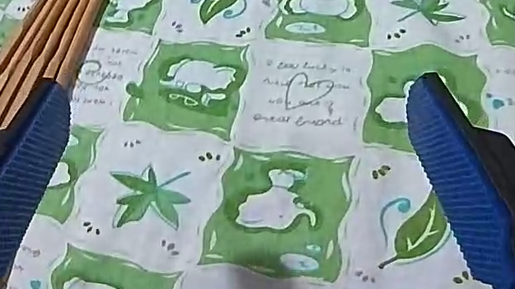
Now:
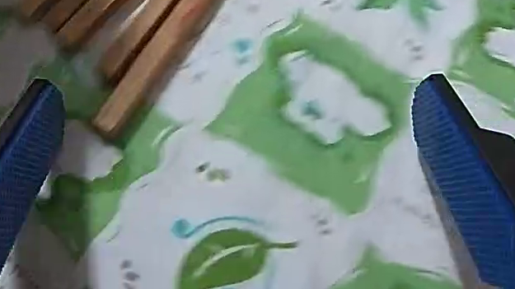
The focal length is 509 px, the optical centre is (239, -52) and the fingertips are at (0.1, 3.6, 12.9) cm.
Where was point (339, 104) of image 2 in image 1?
out of view
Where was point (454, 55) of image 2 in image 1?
[206, 241]
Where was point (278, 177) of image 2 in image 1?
out of view
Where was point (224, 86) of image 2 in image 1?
out of view
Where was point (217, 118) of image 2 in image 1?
out of view
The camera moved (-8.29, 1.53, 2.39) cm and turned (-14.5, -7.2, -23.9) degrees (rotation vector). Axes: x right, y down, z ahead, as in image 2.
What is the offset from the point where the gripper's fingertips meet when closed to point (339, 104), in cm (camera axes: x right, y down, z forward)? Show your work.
In image 1: out of view, so can't triangulate
Depth by eye ~ 12.7 cm
Right of the camera ~ 2.6 cm
Down from the camera ~ 4.1 cm
From the fingertips = (right, down, depth) - fingertips = (2.6, 4.1, 12.7) - (0.1, 3.6, 12.9) = (2.5, 0.5, -0.2) cm
Between the fingers? maybe
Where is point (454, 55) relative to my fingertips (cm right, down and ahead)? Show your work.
In image 1: (206, 241)
Lens distortion: too large to triangulate
Depth by eye ~ 13.6 cm
Right of the camera ~ 6.2 cm
Down from the camera ~ 3.1 cm
From the fingertips = (right, down, depth) - fingertips = (6.2, 3.1, 13.6) - (0.1, 3.6, 12.9) = (6.1, -0.5, 0.7) cm
Between the fingers? no
